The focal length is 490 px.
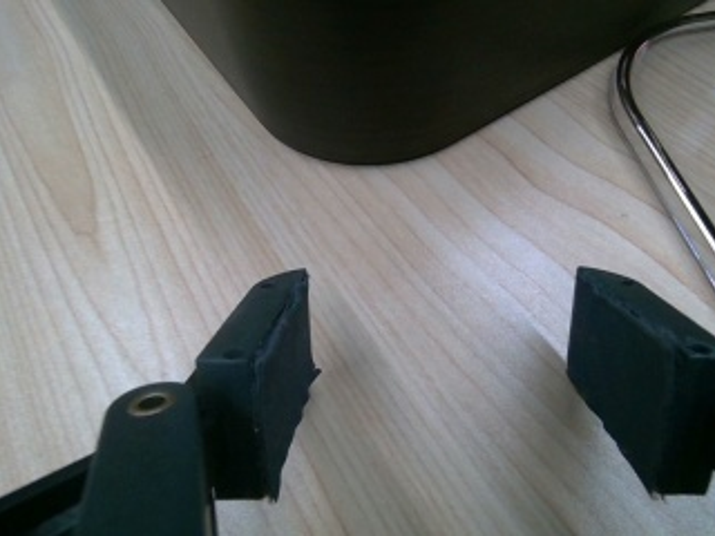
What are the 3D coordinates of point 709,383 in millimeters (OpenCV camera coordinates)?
(45, 15, 58)

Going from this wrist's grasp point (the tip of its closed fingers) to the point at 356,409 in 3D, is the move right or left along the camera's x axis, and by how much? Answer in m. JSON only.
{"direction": "left", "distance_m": 0.019}

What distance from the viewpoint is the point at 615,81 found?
0.484 ft

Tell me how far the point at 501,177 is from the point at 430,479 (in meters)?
0.08

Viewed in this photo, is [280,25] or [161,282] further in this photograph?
[161,282]

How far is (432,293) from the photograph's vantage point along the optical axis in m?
0.12

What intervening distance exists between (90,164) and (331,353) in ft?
0.32

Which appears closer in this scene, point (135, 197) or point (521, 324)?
point (521, 324)

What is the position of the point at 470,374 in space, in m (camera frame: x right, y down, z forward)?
(0.025, 0.024, 0.107)

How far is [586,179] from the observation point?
0.426 feet

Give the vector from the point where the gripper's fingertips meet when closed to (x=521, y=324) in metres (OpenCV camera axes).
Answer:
(0.020, 0.007, 0.000)

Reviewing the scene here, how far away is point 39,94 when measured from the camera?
17.1 cm

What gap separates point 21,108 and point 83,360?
0.10 metres

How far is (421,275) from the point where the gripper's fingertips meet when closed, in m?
0.01

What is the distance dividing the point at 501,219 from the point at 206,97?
0.338 feet

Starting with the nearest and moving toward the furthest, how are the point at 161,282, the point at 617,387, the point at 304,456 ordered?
the point at 617,387 < the point at 304,456 < the point at 161,282

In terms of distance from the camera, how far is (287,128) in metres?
0.14

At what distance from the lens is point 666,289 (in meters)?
0.11

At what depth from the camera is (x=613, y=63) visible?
15.2 cm

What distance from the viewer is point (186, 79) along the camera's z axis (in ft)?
0.55

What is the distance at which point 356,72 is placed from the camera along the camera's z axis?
0.11 meters

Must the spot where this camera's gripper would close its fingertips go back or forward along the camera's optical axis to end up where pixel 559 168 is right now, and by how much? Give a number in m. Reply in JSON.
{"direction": "forward", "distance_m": 0.022}

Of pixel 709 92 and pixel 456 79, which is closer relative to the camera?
pixel 456 79

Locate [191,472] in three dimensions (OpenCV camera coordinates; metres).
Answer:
(-0.017, 0.020, 0.050)

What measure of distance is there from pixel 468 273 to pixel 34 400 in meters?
0.10

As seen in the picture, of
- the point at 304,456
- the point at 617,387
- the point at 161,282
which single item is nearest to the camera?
the point at 617,387
